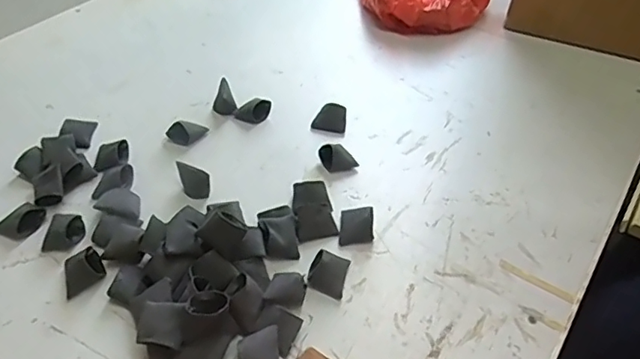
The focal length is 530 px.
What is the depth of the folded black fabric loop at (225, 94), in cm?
70.1
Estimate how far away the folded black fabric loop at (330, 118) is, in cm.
68.3
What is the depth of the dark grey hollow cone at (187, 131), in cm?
66.0
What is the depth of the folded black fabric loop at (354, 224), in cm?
56.7
